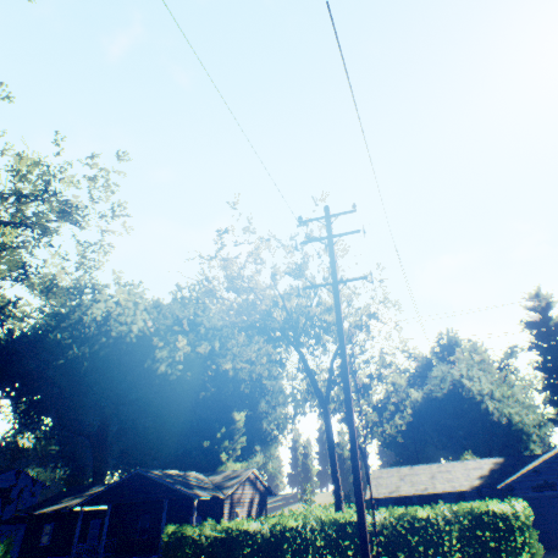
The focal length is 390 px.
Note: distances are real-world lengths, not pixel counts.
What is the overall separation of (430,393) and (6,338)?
66.5 meters

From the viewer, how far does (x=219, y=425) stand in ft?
203

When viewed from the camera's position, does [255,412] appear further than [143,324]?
Yes

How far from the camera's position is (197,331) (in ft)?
212

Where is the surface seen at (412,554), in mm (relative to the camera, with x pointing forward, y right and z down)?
(20402, 6689, 13427)

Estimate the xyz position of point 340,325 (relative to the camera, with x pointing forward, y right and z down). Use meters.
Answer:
(11.44, 1.83, 1.29)

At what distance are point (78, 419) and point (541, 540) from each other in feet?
169

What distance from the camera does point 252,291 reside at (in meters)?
40.3

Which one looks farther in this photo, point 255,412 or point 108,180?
point 255,412

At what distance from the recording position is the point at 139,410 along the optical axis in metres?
60.0

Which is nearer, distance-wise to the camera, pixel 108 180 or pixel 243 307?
pixel 108 180

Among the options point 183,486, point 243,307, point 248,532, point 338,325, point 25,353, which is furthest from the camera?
point 25,353

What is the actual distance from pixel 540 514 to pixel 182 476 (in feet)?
91.8

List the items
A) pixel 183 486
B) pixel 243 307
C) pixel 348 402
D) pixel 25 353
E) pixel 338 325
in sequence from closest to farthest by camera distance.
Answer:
pixel 348 402, pixel 338 325, pixel 183 486, pixel 243 307, pixel 25 353

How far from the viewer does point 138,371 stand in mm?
63298

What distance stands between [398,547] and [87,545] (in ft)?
83.0

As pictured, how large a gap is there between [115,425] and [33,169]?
6259cm

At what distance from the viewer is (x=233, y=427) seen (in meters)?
61.4

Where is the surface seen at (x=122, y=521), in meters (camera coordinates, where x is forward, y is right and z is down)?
(38.98, -13.56, 21.24)

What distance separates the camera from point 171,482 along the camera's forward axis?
109 feet

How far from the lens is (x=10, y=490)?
6006cm

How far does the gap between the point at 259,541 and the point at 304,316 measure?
18.2 m

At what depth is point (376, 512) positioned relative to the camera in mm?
21953
